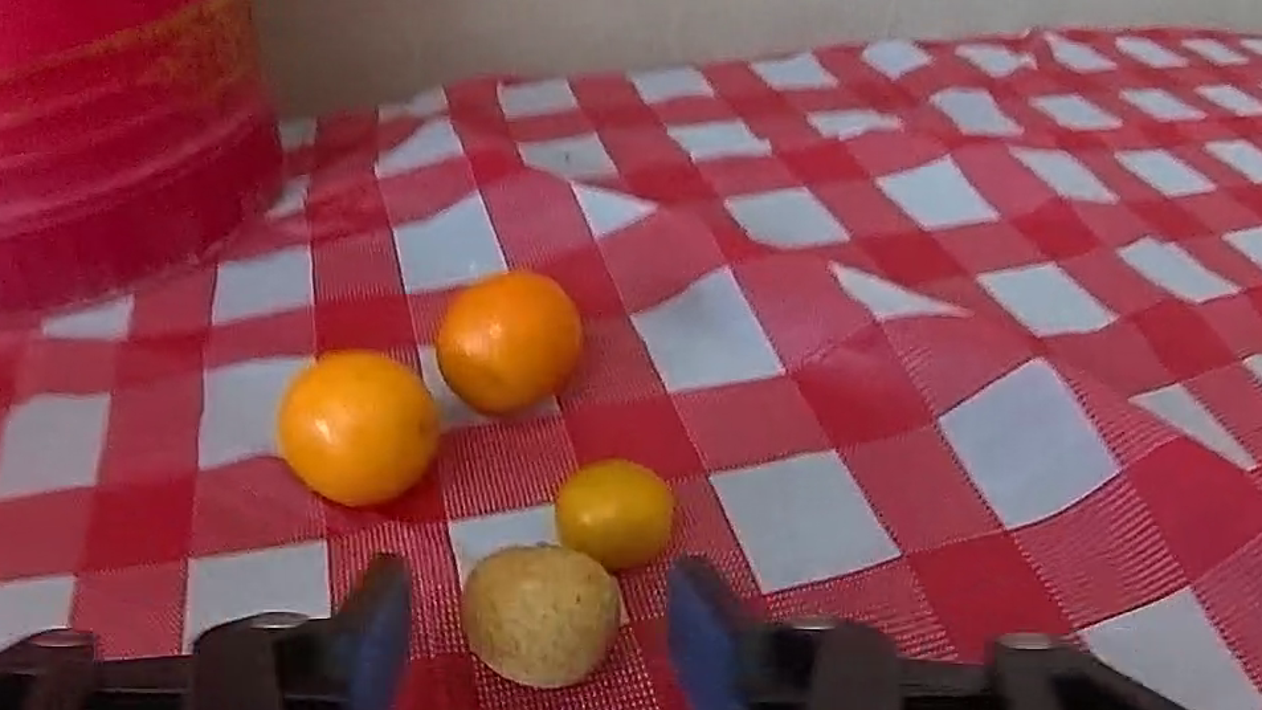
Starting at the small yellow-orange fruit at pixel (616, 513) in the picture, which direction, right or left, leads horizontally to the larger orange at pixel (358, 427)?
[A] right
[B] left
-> B
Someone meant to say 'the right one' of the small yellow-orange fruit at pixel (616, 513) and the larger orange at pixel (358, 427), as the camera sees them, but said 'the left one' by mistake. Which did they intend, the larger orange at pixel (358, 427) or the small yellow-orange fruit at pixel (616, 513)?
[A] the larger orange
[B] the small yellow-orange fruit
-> B
